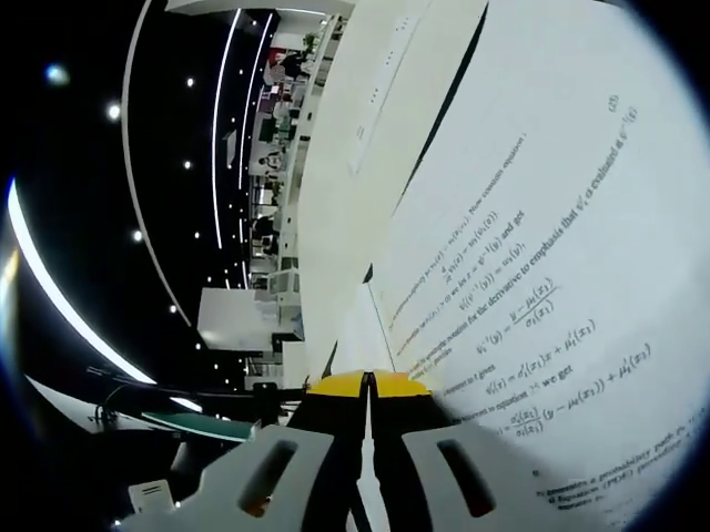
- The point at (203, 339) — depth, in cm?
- About 377.4 centimeters.
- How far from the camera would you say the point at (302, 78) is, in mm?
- About 2833 millimeters.
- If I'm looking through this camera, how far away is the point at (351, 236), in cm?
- About 25.5 centimeters.
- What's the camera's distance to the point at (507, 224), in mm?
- About 66 millimeters.
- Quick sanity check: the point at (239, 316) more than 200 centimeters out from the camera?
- Yes.
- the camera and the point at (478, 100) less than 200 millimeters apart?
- Yes.
